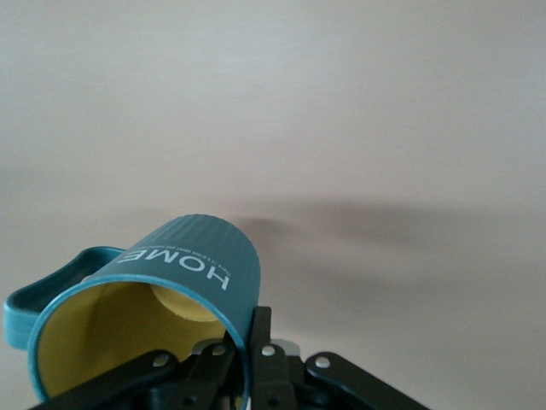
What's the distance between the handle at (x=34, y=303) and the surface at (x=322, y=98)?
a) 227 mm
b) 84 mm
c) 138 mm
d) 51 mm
a

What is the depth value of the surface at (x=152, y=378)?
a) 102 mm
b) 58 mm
a

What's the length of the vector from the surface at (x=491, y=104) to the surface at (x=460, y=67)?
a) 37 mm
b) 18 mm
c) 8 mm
a

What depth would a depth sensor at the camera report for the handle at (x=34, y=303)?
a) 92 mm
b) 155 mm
b

